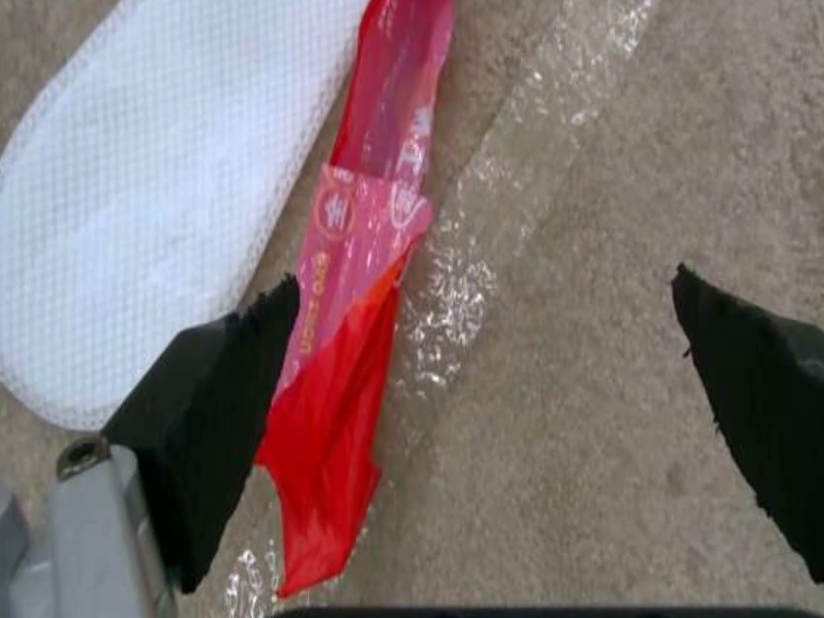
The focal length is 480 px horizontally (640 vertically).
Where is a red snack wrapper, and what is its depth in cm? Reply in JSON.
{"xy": [370, 219], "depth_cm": 19.8}
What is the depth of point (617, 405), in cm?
22.8
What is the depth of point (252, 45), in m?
0.224
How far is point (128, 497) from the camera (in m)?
0.067
